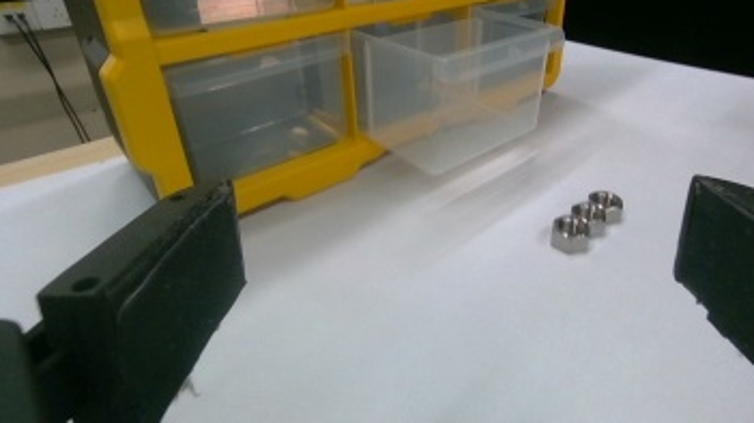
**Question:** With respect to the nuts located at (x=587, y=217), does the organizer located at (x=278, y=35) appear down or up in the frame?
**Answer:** up

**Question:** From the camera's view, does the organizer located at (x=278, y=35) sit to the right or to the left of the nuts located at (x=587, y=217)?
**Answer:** left

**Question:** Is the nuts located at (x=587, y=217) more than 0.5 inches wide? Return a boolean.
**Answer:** true

